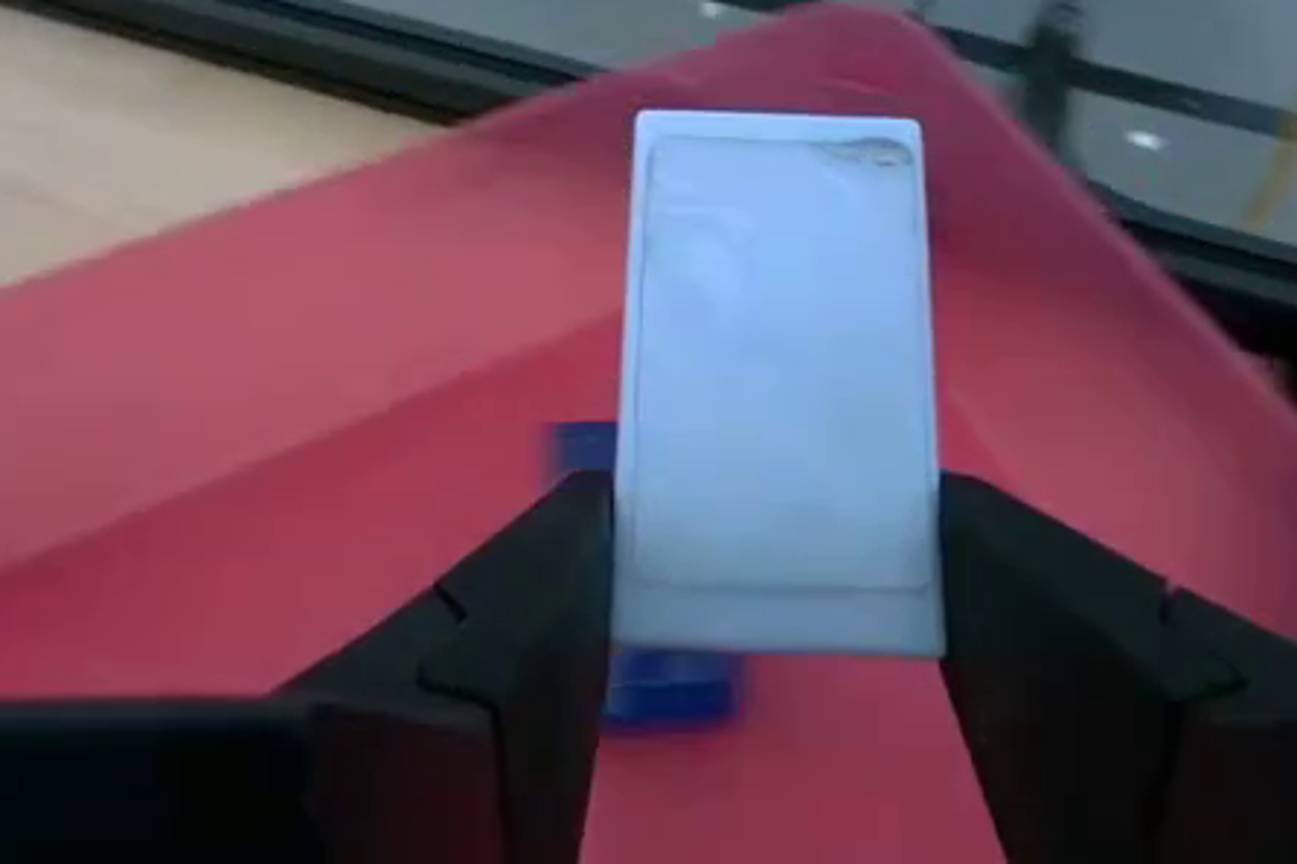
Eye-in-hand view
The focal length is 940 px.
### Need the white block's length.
6.0 cm or so.

